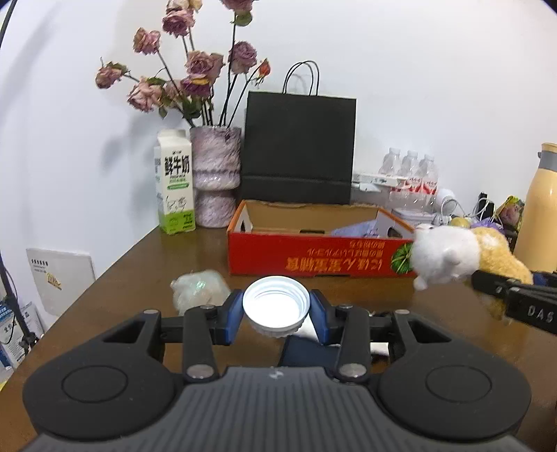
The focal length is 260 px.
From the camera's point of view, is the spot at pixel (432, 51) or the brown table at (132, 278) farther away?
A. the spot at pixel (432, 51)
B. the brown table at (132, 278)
A
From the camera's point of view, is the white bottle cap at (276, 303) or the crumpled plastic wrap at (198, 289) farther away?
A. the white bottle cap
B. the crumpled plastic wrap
B
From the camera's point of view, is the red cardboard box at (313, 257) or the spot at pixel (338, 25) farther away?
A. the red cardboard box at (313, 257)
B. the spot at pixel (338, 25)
B
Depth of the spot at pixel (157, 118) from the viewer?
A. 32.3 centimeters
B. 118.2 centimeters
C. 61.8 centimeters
C
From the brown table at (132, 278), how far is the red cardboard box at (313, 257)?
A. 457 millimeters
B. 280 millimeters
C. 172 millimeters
B
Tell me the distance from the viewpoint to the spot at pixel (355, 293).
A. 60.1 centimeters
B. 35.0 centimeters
B
